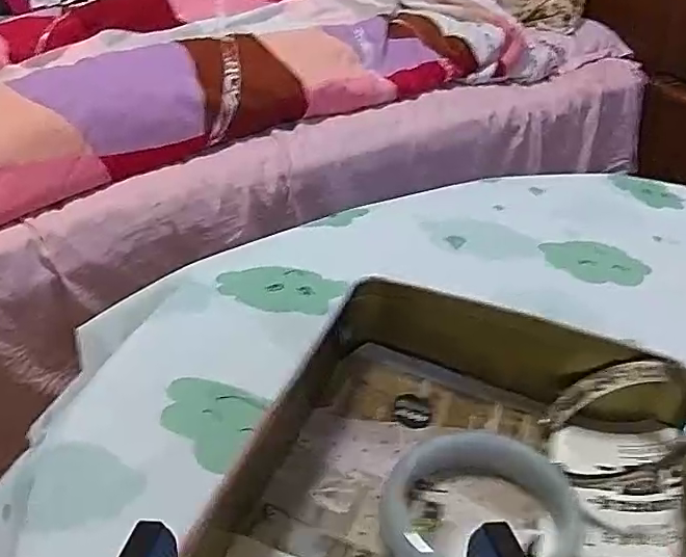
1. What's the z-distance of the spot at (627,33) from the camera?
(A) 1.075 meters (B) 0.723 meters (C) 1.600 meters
(C) 1.600 meters
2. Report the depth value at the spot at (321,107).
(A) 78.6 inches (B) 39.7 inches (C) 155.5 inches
(B) 39.7 inches
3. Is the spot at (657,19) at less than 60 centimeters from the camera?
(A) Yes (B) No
(B) No
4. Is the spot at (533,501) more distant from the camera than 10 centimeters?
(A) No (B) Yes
(B) Yes
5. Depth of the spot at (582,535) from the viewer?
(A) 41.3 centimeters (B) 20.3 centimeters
(B) 20.3 centimeters
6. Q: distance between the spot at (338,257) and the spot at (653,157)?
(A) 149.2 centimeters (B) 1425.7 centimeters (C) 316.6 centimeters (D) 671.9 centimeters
(A) 149.2 centimeters
